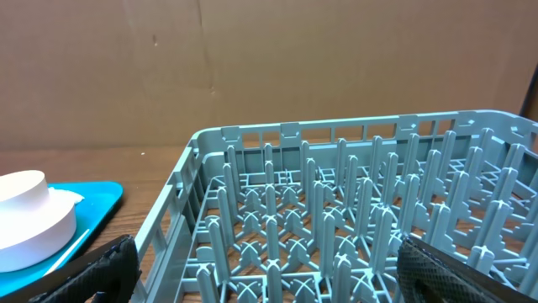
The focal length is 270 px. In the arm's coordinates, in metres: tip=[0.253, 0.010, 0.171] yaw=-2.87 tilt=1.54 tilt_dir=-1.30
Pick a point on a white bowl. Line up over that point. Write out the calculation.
White bowl: pixel (30, 220)
Where the gripper would land: below the image
Error right in the image ≈ -0.290 m
Error up in the image ≈ 0.178 m
Image right, in the arm's axes = (cos(yaw), sin(yaw)) = (cos(-2.87), sin(-2.87)) = (-0.963, -0.268)
Image up, in the arm's axes = (-sin(yaw), cos(yaw)) = (0.268, -0.963)
Move = error right × image right + error up × image up = -0.290 × (-0.963, -0.268) + 0.178 × (0.268, -0.963) = (0.327, -0.094) m
Target = tip + move = (0.253, 0.010) + (0.327, -0.094) = (0.580, -0.084) m
Distance to move = √(0.327² + (-0.094)²) = 0.340 m
Lined up to begin with (within 0.02 m)? 0.340 ≥ 0.02, so no
